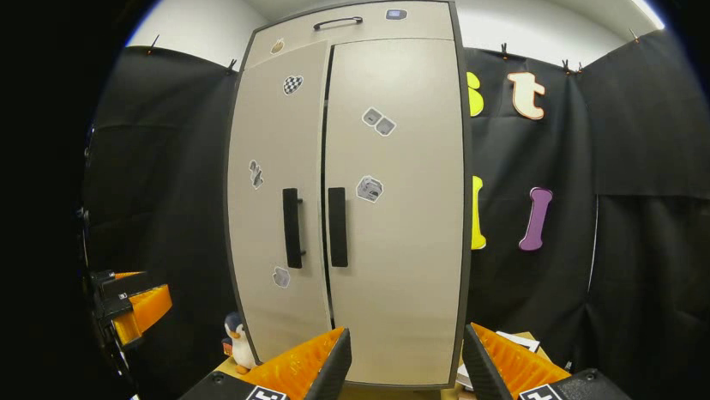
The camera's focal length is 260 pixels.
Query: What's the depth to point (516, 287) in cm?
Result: 90.5 cm
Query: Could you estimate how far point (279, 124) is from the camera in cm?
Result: 47.3 cm
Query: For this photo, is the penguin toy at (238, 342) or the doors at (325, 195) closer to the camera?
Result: The doors
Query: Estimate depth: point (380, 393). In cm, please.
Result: 50.1 cm
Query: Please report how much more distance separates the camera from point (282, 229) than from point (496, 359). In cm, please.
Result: 37.9 cm
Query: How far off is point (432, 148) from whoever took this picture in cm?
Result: 41.8 cm
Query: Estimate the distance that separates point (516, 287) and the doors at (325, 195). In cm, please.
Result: 97.4 cm
